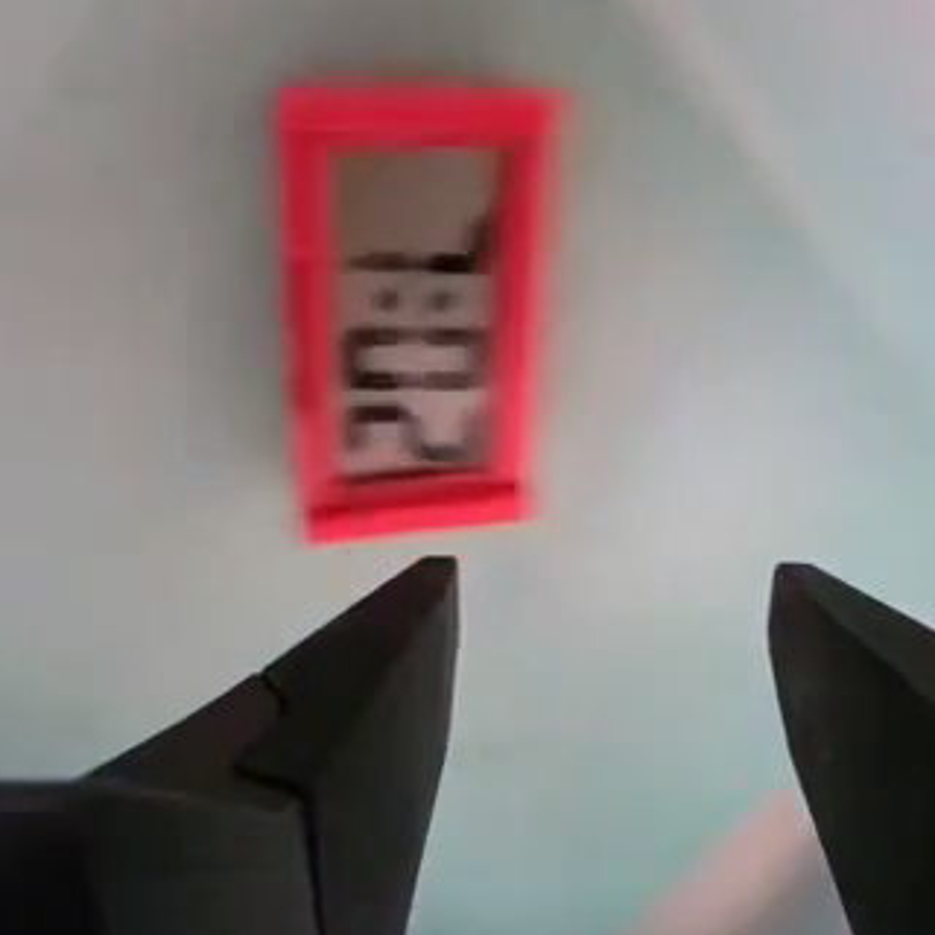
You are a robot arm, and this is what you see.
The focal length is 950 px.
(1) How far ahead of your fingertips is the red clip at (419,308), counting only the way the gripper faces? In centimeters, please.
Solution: 3.1
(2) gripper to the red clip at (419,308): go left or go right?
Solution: left
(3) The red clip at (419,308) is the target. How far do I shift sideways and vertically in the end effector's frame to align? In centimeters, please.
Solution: left 2.4 / up 2.8
